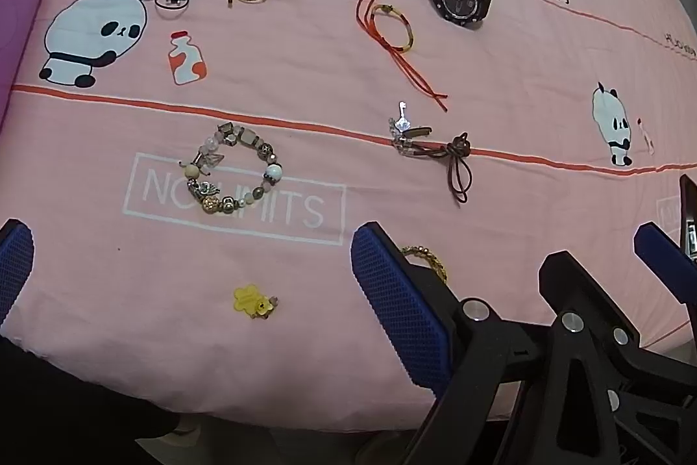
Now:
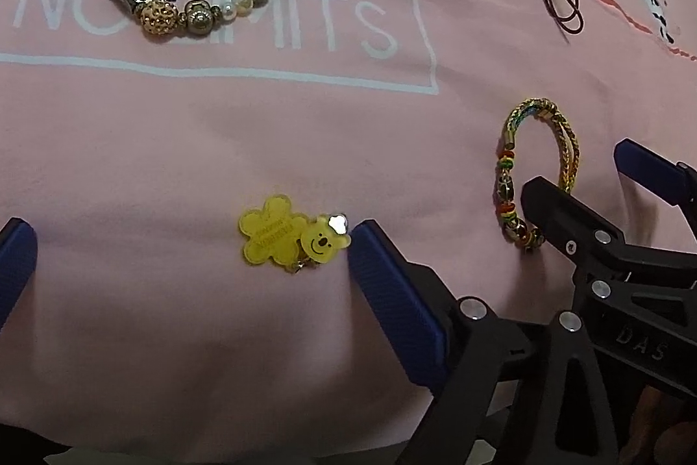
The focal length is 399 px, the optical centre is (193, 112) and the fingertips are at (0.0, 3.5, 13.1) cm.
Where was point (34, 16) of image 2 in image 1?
[152, 195]
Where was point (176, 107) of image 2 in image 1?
[214, 244]
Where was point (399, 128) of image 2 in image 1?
[315, 261]
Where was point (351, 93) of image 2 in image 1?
[293, 244]
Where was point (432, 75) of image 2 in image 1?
[341, 235]
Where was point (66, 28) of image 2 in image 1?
[167, 203]
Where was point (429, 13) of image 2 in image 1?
[351, 200]
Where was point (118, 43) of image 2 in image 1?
[191, 213]
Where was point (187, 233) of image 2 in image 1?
[212, 296]
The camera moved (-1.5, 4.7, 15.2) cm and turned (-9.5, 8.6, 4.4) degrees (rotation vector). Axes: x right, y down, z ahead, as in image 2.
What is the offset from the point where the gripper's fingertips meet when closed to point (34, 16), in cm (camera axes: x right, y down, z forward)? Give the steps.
In image 1: (152, 195)
Lens distortion: too large to triangulate
Depth by eye ≈ 11.9 cm
Right of the camera ≈ -5.2 cm
Down from the camera ≈ -3.1 cm
From the fingertips = (right, down, depth) - fingertips = (-5.2, -3.1, 11.9) - (0.0, 3.5, 13.1) = (-5.2, -6.6, -1.2) cm
Between the fingers? no
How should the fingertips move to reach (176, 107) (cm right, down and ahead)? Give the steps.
In image 1: (214, 244)
Lens distortion: too large to triangulate
Depth by eye ≈ 11.3 cm
Right of the camera = (x - centre x) × depth / focal length = (176 - 193) × 11.3 / 399 = -0.5 cm
Down from the camera = (y - centre y) × depth / focal length = (107 - 112) × 11.3 / 399 = -0.1 cm
From the fingertips = (right, down, depth) - fingertips = (-0.5, -0.1, 11.3) - (0.0, 3.5, 13.1) = (-0.5, -3.6, -1.8) cm
Between the fingers? no
